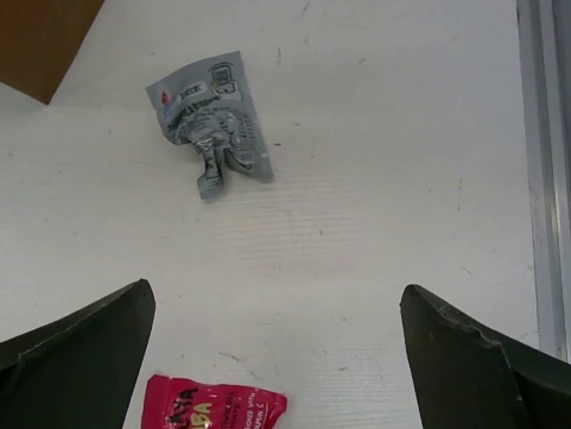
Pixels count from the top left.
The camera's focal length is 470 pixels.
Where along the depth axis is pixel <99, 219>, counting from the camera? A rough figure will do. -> roughly 35 centimeters
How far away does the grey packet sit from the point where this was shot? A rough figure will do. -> roughly 33 centimeters
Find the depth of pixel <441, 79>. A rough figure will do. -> roughly 36 centimeters
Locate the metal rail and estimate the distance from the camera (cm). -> <539, 128>, 36 centimeters
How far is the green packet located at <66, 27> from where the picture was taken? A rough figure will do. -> This image doesn't seem to have a green packet in it.
